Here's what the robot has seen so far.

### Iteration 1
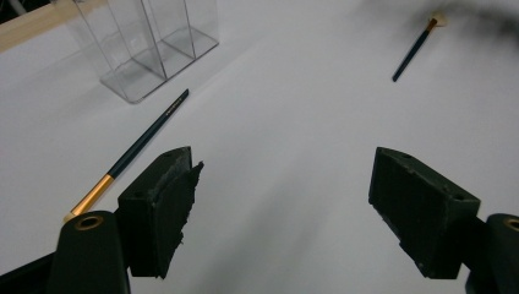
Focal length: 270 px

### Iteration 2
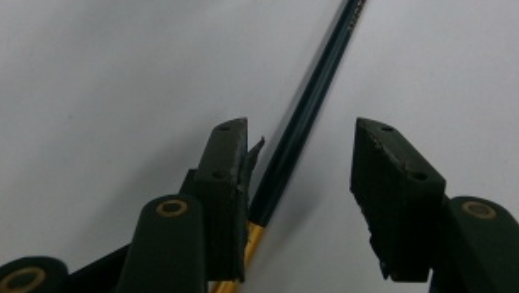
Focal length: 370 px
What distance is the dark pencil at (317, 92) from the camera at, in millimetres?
I'd estimate 128 mm.
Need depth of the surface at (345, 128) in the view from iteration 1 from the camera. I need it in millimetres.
The camera is 253 mm from the surface at (345, 128) in the view from iteration 1.
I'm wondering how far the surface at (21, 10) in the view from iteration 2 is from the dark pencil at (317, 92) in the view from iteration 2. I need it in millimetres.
They're about 111 mm apart.
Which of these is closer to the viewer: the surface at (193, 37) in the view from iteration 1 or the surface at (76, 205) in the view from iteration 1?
The surface at (76, 205) in the view from iteration 1 is the nearer one.
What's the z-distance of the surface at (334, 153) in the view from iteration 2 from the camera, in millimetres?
Looks like 128 mm.
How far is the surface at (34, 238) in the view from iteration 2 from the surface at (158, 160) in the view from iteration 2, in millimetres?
roughly 48 mm
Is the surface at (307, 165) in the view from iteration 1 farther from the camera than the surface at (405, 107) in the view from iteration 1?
no
